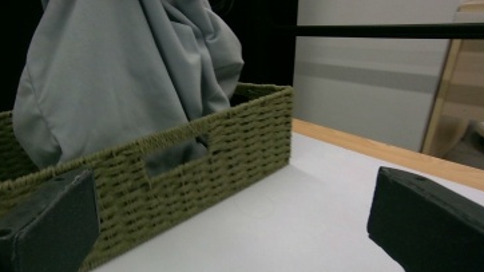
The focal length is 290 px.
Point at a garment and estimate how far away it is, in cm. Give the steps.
Location: (133, 67)
Opposite edges: (20, 83), (235, 83)
Size in the image = 235 − 20 = 215 px
Actual size ≈ 23.1 cm
Distance from the camera = focal length × actual size / size in the image = 290 × 23.1 / 215 = 31.2 cm
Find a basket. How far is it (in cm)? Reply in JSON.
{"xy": [145, 202], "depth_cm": 31.4}
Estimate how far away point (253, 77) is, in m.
1.563
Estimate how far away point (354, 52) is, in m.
1.435
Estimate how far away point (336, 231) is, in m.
0.315
